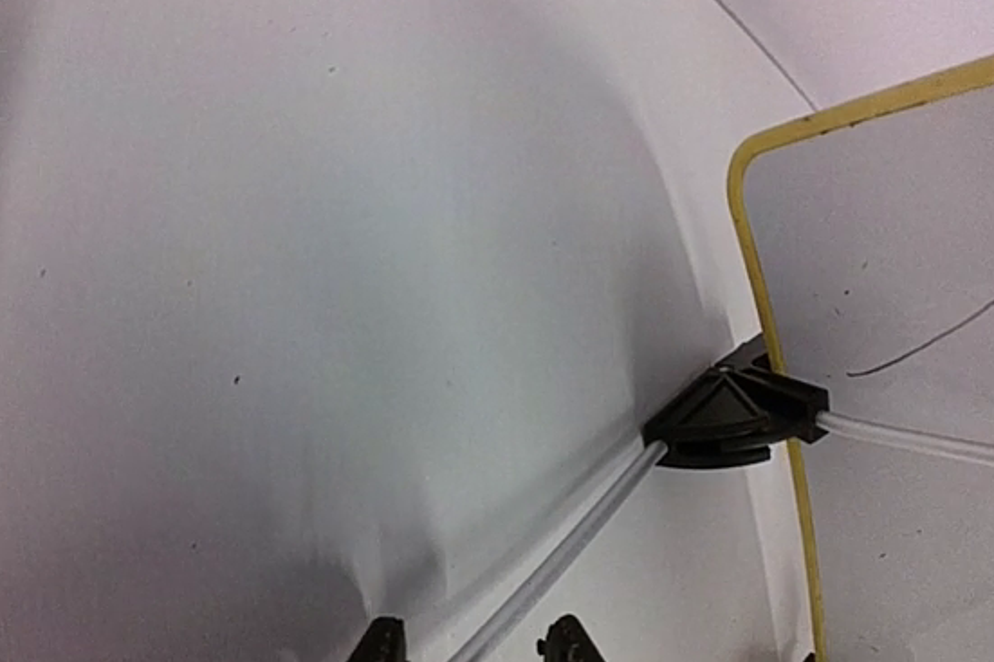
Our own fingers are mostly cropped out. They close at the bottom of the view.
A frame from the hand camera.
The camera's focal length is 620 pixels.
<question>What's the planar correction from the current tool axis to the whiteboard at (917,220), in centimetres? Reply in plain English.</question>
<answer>To line the gripper up with the whiteboard at (917,220) in its own frame, it should move 9.1 cm right and 6.2 cm up.</answer>
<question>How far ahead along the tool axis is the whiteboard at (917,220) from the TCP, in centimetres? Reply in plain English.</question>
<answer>Ignoring sideways offset, the whiteboard at (917,220) is ahead of the fingertips along the approach axis by 4.3 cm.</answer>
